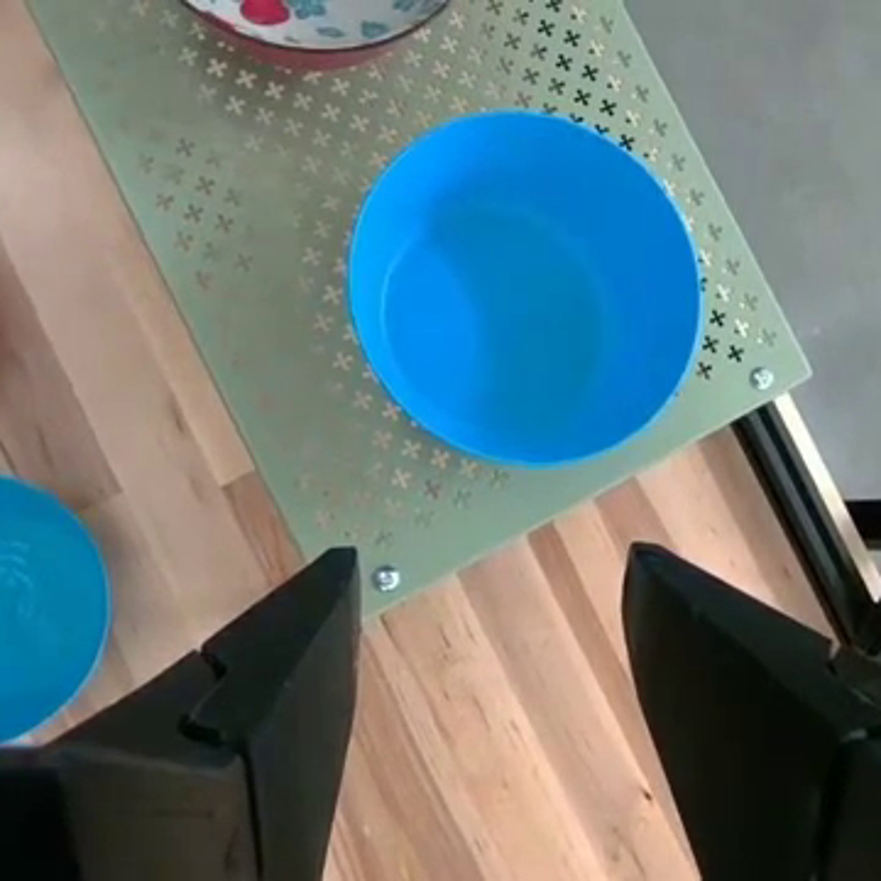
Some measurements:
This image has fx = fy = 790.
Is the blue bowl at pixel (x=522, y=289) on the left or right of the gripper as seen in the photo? It's right for the blue bowl at pixel (x=522, y=289).
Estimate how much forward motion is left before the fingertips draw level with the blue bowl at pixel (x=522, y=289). It's 8.2 inches.
